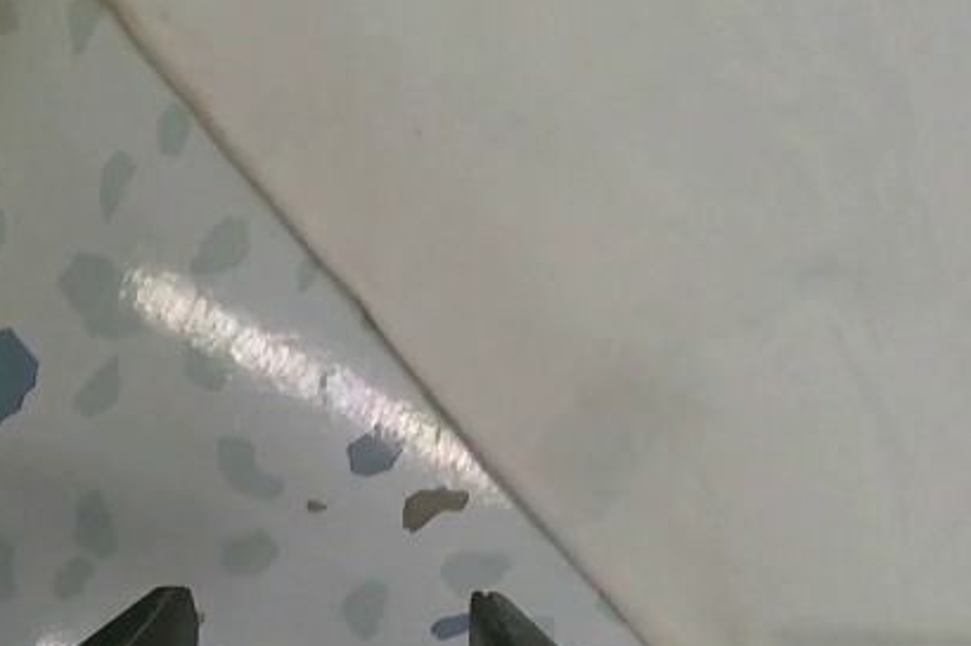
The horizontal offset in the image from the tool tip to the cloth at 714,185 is ten centimetres to the right.
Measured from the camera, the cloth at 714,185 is twenty-six centimetres away.
